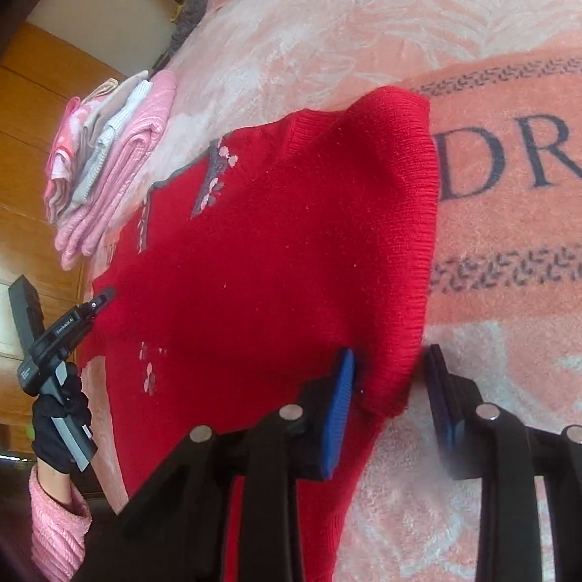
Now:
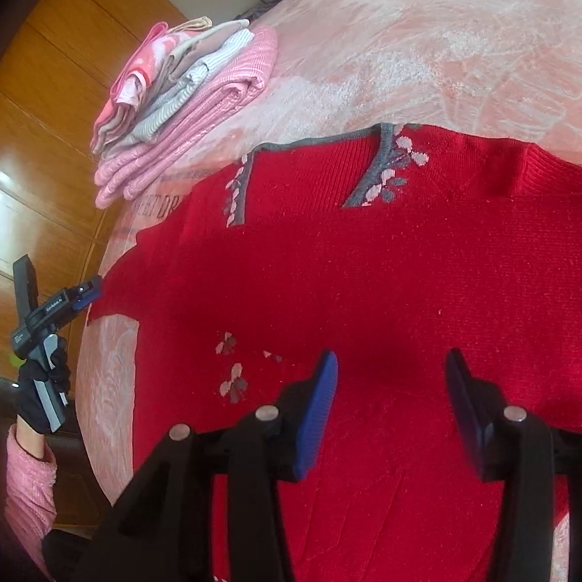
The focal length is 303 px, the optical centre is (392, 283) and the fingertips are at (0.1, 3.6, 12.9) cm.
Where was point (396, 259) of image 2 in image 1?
[206, 251]
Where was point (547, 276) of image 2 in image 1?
[289, 229]
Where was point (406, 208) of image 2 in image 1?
[217, 207]
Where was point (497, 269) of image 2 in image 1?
[257, 236]
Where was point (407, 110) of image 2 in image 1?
[236, 119]
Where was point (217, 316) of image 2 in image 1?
[136, 330]
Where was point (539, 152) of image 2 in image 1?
[308, 115]
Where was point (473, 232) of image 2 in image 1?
[245, 210]
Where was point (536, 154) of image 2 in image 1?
[305, 118]
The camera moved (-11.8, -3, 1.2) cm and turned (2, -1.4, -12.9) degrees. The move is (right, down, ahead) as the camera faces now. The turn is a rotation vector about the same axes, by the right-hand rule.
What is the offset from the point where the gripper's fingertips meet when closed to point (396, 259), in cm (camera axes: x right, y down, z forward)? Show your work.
In image 1: (206, 251)
Lens distortion: too large to triangulate
Depth by eye ≈ 17.1 cm
Right of the camera = (x - centre x) · depth / focal length = (396 - 392) · 17.1 / 303 = 0.2 cm
Down from the camera = (y - centre y) · depth / focal length = (259 - 283) · 17.1 / 303 = -1.4 cm
Offset = (right, down, depth) - fingertips = (0.2, -1.4, 17.1) - (0.1, 3.6, 12.9) = (0.1, -5.0, 4.2) cm
Is that point where the fingertips would close? no
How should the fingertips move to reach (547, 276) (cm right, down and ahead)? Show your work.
In image 1: (289, 229)
Lens distortion: too large to triangulate
Depth by eye ≈ 13.5 cm
Right of the camera ≈ 7.6 cm
Down from the camera ≈ -0.3 cm
Offset = (right, down, depth) - fingertips = (7.6, -0.3, 13.5) - (0.1, 3.6, 12.9) = (7.5, -3.9, 0.6) cm
Is that point where the fingertips would close? no
